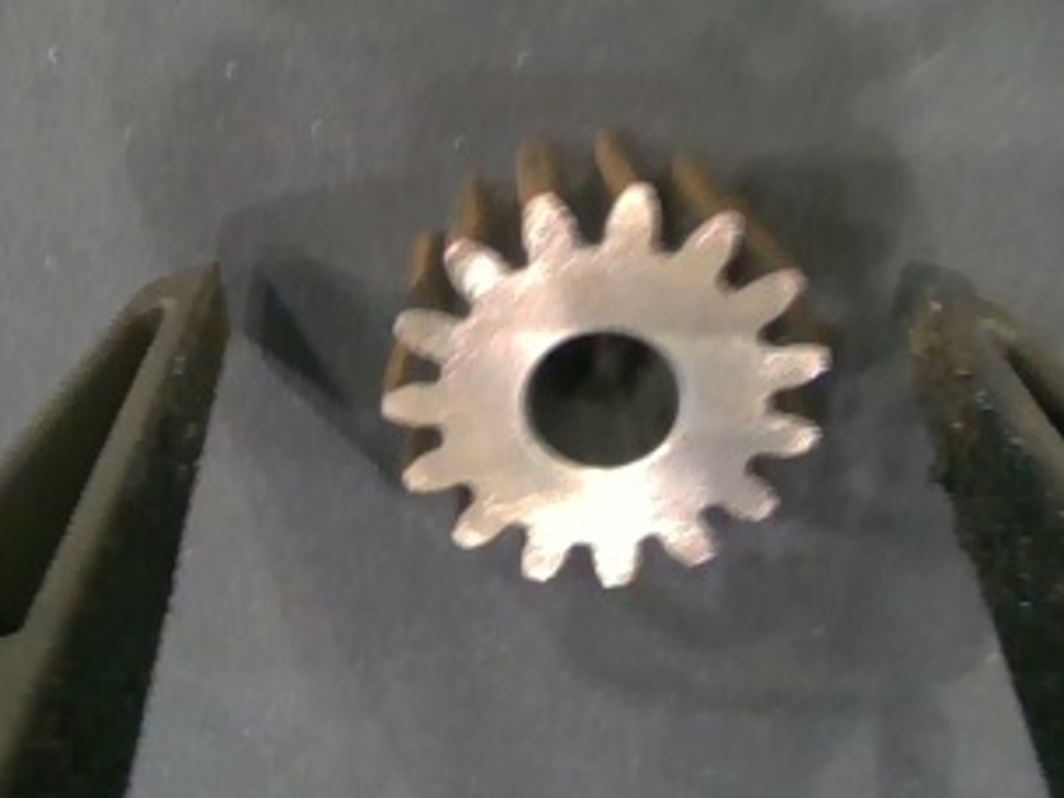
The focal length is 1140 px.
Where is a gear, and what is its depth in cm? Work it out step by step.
Position in the image: (649, 292)
Edge pixels: (549, 195), (652, 537)
Size in pixels = √((652 − 549)² + (537 − 195)²) = 357 px
Physical size ≈ 3.6 cm
Depth = focal length × physical size / size in pixels = 1140 × 3.6 / 357 = 11.5 cm
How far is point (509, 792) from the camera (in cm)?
16.0
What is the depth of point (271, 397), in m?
0.136
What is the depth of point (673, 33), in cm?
11.9
